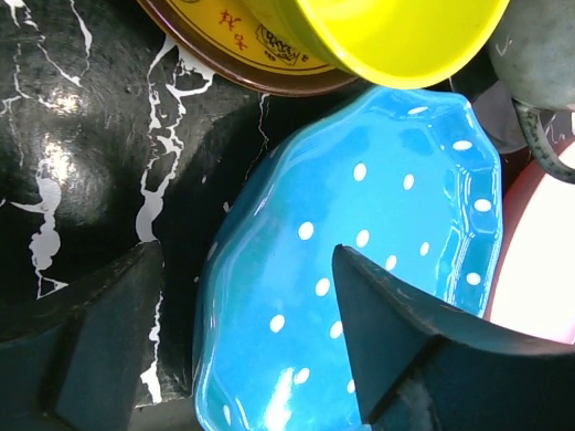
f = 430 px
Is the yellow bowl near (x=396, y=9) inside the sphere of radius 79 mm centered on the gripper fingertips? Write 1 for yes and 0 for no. 0
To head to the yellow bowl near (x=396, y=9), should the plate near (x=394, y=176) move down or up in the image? up
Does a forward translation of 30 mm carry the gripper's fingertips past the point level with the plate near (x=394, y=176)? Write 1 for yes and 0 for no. 0
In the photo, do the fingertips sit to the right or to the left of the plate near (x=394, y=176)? left
